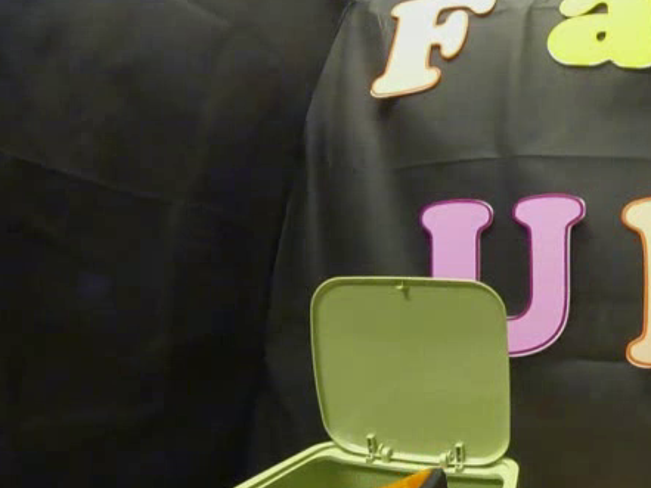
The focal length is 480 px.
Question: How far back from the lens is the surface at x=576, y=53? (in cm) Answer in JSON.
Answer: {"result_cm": 73.4}

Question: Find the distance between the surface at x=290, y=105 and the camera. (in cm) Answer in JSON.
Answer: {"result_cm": 103.6}

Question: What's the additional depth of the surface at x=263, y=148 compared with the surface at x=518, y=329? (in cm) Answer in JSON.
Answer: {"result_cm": 25.6}

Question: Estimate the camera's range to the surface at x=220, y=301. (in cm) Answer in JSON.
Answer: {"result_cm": 90.8}

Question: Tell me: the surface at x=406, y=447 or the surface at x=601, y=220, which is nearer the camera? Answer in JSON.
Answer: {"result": "surface at x=406, y=447"}

